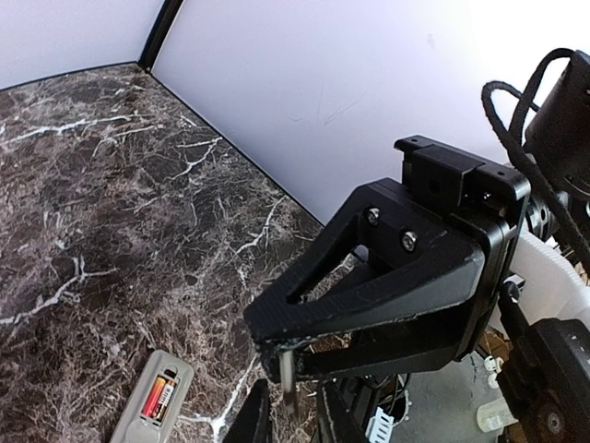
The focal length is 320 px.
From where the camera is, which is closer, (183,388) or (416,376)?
(183,388)

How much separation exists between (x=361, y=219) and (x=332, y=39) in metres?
0.516

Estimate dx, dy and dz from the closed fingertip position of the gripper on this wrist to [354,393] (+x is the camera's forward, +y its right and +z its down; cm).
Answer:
(31.5, 9.5, 19.3)

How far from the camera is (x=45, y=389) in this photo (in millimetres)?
205

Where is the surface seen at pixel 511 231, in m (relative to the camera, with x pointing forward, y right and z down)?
(0.090, 0.077, 0.003)

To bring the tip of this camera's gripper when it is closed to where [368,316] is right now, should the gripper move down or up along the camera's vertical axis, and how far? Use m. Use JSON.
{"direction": "up", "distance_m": 0.026}

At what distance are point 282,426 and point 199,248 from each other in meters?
0.254

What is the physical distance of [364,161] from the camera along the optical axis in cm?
59.8

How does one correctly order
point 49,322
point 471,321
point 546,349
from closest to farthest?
point 546,349, point 471,321, point 49,322

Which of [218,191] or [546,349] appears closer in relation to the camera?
[546,349]

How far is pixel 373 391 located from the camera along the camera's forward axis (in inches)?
16.69

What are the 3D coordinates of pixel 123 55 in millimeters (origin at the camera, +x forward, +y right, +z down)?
(600, -382, -390)

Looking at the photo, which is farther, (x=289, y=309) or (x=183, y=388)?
(x=183, y=388)

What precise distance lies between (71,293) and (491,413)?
2.503 feet

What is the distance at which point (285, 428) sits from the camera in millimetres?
319

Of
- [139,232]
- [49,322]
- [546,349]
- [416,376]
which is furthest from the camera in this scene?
[416,376]

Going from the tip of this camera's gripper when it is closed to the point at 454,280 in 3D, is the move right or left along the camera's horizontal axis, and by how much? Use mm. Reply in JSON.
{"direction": "right", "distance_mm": 49}

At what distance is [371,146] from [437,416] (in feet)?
1.720

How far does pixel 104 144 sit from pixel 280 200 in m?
0.327

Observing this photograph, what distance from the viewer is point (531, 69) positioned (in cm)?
38.6

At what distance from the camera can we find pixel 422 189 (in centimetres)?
11.6

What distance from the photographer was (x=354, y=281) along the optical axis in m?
0.138

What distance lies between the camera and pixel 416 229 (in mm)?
104

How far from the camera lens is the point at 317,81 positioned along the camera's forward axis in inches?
22.04

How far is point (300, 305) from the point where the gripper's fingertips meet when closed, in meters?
0.028

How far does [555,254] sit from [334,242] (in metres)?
0.089

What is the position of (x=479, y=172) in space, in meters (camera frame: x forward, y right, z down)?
(0.095, 0.067, -0.018)
